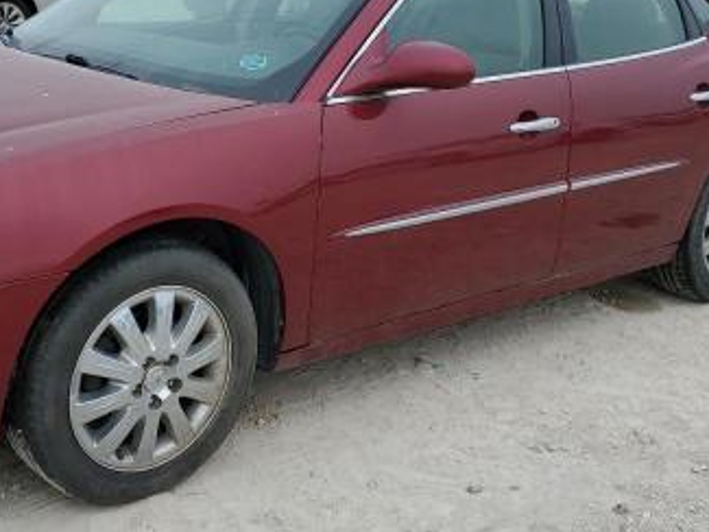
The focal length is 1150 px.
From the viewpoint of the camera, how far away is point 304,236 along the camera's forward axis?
3272 millimetres

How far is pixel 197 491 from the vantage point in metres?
3.22

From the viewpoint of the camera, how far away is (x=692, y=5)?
4.85 meters

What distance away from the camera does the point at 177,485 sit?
3.21m

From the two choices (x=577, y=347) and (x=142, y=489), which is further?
(x=577, y=347)

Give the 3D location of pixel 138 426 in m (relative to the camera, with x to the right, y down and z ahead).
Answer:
(-0.57, 0.43, 3.01)

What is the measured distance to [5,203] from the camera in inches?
104

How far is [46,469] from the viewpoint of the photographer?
2.87 meters

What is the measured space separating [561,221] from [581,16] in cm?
75

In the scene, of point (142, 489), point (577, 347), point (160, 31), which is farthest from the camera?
point (577, 347)

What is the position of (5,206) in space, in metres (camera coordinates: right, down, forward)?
(-0.82, -0.14, 2.63)

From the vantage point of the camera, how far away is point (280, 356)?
3.40 meters

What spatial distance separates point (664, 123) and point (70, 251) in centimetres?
258

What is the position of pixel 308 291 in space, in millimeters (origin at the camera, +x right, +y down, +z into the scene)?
(-134, 73, 3344)

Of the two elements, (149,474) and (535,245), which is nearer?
(149,474)

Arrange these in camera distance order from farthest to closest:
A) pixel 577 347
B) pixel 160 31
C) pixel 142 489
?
pixel 577 347 → pixel 160 31 → pixel 142 489

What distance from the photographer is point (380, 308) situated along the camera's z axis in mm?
3603

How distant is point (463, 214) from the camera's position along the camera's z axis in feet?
12.2

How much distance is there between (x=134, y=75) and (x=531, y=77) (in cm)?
136

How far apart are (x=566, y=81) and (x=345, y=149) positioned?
42.7 inches

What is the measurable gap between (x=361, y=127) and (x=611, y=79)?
128 cm

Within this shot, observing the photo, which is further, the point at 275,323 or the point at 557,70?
the point at 557,70

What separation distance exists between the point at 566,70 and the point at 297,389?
4.73 feet
